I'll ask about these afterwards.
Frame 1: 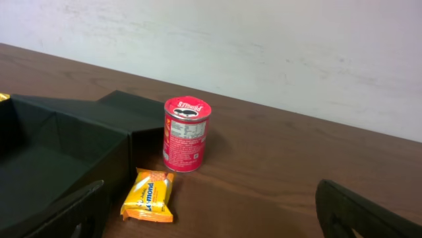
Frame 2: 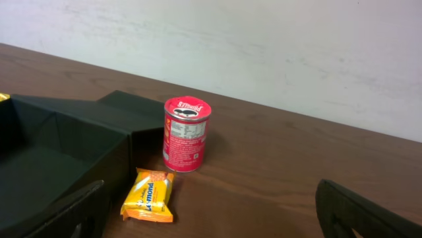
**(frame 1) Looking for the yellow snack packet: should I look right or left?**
Left.

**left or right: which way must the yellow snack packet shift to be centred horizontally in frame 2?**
Right.

